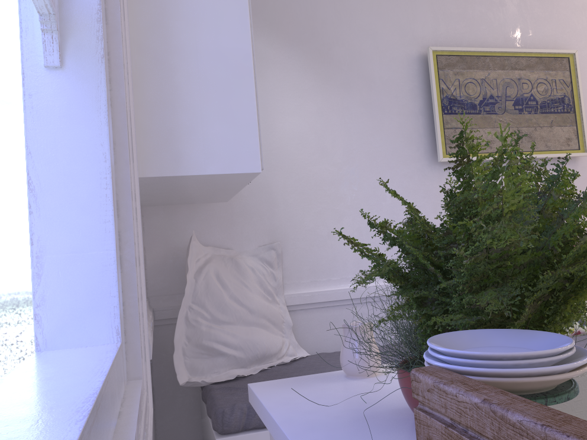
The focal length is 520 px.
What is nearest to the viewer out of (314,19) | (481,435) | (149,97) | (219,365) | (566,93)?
(481,435)

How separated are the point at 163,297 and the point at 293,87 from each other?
1.23 metres

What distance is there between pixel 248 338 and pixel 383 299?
810 mm

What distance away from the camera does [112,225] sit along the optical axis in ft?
3.99

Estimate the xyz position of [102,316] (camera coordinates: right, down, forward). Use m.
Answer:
(-0.44, 0.22, 1.19)

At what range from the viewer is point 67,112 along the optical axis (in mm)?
1211

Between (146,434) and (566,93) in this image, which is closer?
(146,434)

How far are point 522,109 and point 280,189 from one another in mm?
1472

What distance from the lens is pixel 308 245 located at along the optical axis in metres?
2.64

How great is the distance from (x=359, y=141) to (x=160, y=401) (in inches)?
63.3

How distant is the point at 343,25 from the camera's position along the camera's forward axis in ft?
9.14

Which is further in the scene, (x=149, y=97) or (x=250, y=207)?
(x=250, y=207)

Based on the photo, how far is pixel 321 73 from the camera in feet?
8.97

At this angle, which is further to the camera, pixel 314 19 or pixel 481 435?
pixel 314 19

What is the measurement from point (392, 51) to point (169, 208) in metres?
1.46

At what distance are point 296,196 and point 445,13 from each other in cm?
138

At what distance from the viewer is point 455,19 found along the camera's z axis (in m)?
2.96

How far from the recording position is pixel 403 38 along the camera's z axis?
2.87 metres

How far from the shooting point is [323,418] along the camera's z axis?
1127 millimetres

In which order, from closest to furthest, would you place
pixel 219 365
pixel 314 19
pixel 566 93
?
pixel 219 365
pixel 314 19
pixel 566 93

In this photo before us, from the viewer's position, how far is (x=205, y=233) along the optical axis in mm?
2515

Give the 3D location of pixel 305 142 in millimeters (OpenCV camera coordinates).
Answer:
(59, -397, 2679)

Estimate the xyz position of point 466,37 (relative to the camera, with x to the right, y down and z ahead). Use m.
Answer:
(0.98, -1.03, 2.97)
